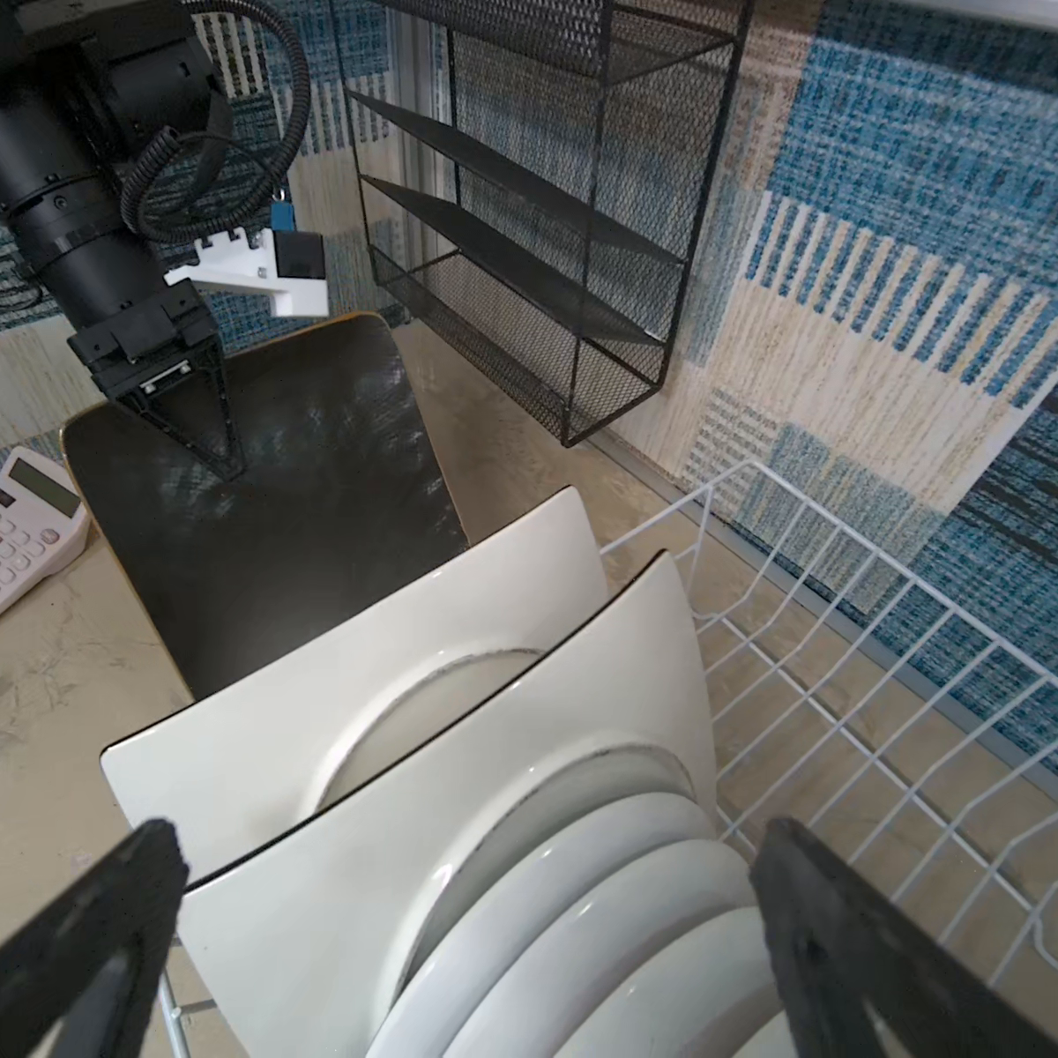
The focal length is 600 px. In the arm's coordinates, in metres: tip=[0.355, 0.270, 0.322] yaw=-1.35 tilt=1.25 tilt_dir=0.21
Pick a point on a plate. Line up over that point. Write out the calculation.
Plate: at (682, 883)
Spot straight below the gripper: (453, 1008)
Error right in the picture ~ 0.082 m
Error up in the picture ~ 0.034 m
Picture right, in the arm's axes = (cos(yaw), sin(yaw)) = (cos(-1.35), sin(-1.35)) = (0.219, -0.976)
Picture up, in the arm's axes = (-sin(yaw), cos(yaw)) = (0.976, 0.219)
Move = error right * picture right + error up * picture up = 0.082 * (0.219, -0.976) + 0.034 * (0.976, 0.219) = (0.051, -0.073) m
Target = tip + move = (0.355, 0.270) + (0.051, -0.073) = (0.406, 0.197) m
Length of the move = sqrt(0.051**2 + (-0.073)**2) = 0.089 m
Already lined up (within 0.02 m)? 0.089 >= 0.02, so no
